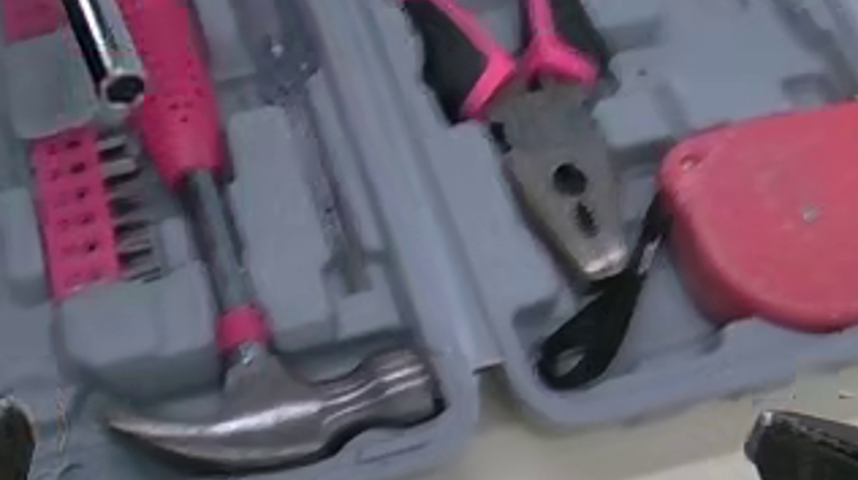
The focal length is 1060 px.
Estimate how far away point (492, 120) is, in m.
0.266
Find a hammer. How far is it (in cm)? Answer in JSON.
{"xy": [278, 421], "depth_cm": 23.6}
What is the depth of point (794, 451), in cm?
9.5
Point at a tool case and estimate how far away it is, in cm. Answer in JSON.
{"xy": [737, 9], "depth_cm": 28.3}
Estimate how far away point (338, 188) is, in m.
0.261
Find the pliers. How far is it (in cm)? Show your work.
Pixel: (530, 96)
Edge pixels: (427, 82), (585, 11)
Span in pixels = √((585 − 427)² + (82 − 11)²) = 173 px
Actual span ≈ 4.6 cm
Distance from the camera = focal length × actual span / span in pixels = 1060 × 4.6 / 173 = 28.2 cm
